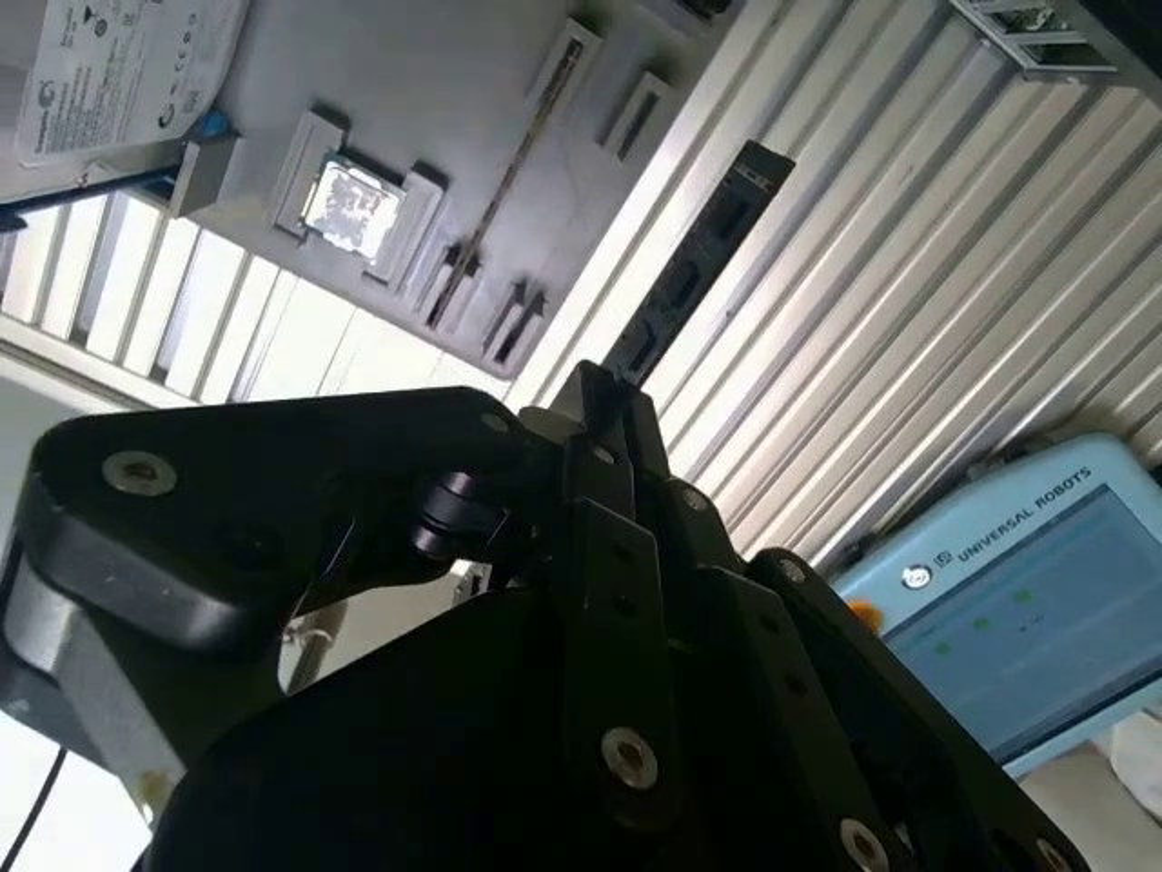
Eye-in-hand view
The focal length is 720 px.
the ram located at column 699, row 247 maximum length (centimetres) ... 5
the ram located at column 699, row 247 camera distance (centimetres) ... 14
